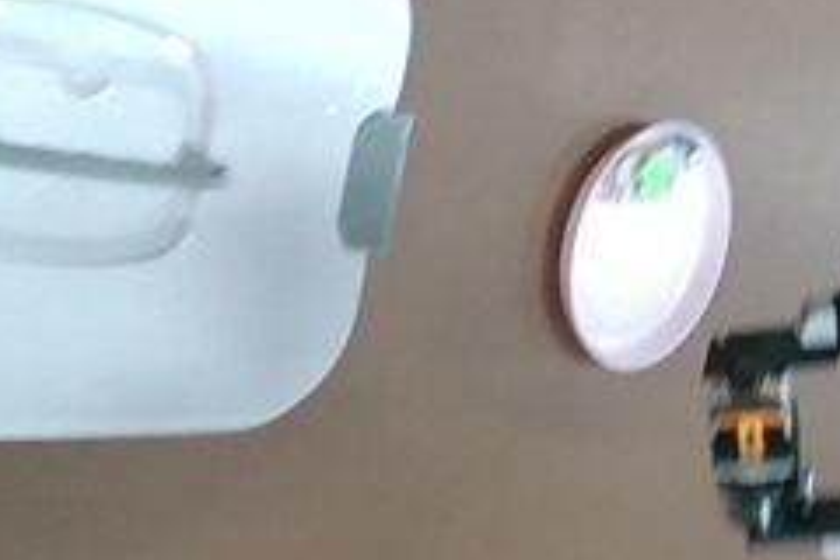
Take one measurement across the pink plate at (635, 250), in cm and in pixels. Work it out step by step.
True span: about 19.0 cm
Edges: (612, 370), (675, 119)
Span in the image = sqrt((675 - 612)^2 + (370 - 119)^2) = 259 px
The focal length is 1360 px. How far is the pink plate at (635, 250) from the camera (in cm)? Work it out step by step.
Depth = focal length * true span / span in the image = 1360 * 19.0 / 259 = 99.8 cm
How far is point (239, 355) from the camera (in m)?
0.599
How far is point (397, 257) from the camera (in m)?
0.853
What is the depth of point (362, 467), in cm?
87.7
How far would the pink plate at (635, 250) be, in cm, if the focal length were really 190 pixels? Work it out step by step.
Depth = focal length * true span / span in the image = 190 * 19.0 / 259 = 13.9 cm
